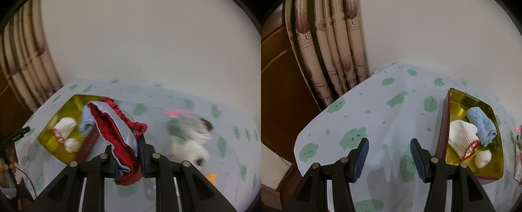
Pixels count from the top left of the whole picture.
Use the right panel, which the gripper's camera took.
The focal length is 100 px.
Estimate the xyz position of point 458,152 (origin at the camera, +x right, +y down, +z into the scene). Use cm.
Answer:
(13.6, 9.0, 15.5)

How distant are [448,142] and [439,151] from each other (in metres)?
0.042

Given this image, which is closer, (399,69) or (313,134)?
(313,134)

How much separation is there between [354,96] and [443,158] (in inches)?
11.21

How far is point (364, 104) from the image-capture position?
0.899ft

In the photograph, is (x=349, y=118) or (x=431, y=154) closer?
(x=431, y=154)

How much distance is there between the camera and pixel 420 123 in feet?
0.759

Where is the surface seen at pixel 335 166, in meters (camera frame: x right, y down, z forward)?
(-0.044, 0.046, 0.061)

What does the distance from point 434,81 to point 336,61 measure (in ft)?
1.767

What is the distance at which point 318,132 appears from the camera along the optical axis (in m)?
0.197

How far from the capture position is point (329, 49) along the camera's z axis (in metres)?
0.421

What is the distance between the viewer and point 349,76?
0.617 m

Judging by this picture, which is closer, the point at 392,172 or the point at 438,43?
the point at 392,172

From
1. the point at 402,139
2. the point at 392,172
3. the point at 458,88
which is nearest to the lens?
the point at 392,172

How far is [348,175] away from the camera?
0.057 meters

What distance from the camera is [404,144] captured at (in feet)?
0.606

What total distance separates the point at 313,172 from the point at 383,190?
4.74 inches

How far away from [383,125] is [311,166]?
0.177 metres

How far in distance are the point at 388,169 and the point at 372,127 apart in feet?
0.329

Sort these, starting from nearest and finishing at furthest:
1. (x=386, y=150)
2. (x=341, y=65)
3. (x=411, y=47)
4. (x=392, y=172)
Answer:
1. (x=392, y=172)
2. (x=386, y=150)
3. (x=411, y=47)
4. (x=341, y=65)

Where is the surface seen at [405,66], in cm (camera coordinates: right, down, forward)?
(7.0, -20.0, 48.1)

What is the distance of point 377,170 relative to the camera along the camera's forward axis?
0.146 meters

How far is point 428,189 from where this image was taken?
0.395 feet
